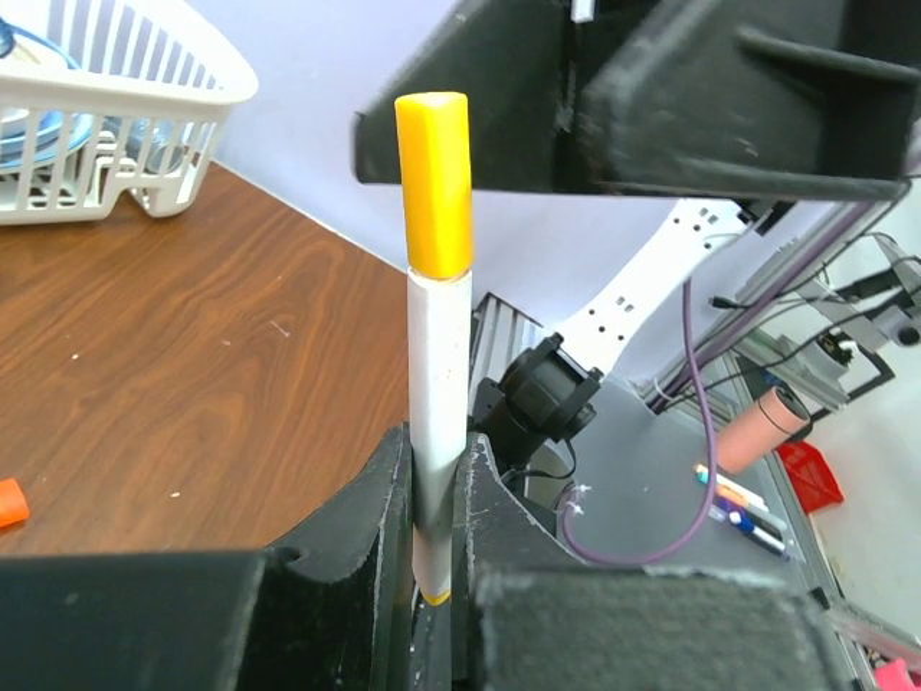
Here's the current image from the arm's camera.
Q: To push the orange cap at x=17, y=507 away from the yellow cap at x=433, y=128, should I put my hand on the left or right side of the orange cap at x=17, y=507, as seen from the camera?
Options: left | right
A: right
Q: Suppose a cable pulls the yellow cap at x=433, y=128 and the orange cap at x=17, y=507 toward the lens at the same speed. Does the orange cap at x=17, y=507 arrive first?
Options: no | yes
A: no
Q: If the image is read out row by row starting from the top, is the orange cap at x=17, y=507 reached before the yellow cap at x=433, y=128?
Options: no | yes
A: no
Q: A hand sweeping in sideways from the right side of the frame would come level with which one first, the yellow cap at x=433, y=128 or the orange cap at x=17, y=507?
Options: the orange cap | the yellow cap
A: the yellow cap
